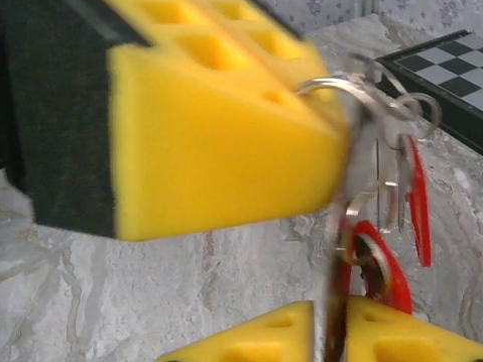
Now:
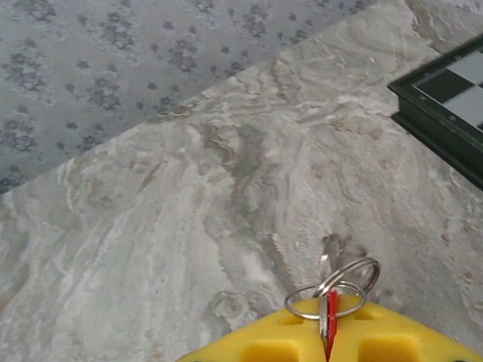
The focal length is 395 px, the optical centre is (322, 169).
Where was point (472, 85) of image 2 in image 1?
[433, 64]
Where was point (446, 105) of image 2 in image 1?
[417, 73]
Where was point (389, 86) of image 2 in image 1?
[377, 59]
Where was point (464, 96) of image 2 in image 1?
[428, 69]
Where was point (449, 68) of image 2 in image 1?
[417, 54]
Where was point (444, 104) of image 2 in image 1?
[415, 72]
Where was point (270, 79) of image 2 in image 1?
hidden
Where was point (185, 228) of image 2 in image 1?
hidden
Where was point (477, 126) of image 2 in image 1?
[437, 84]
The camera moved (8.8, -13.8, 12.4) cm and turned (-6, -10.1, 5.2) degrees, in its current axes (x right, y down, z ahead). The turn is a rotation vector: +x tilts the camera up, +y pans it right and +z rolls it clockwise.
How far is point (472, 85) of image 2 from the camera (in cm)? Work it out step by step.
Same point in image 1: (433, 64)
Lens distortion: small
Without the rotation = (433, 64) rotated by (6, 10.1, -5.2) degrees = (505, -5)
Disparity in y = -5 - 85 = -90 px
Pixels from centre = -5 - 169 = -174 px
Depth = (focal length * move down - pixels from centre * move ahead) / disparity = (395 * (-13.8) - (-174) * 12.4) / (-90) = (-5451 - (-2157.6)) / (-90) = -3293.4 / (-90) = 36.6 cm
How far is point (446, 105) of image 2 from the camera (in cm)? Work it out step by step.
Same point in image 1: (417, 73)
Lens distortion: small
Without the rotation = (417, 73) rotated by (6, 10.1, -5.2) degrees = (487, 8)
Disparity in y = 8 - 105 = -97 px
Pixels from centre = 8 - 169 = -161 px
Depth = (focal length * move down - pixels from centre * move ahead) / disparity = (395 * (-13.8) - (-161) * 12.4) / (-97) = (-5451 - (-1996.4)) / (-97) = -3454.6 / (-97) = 35.6 cm
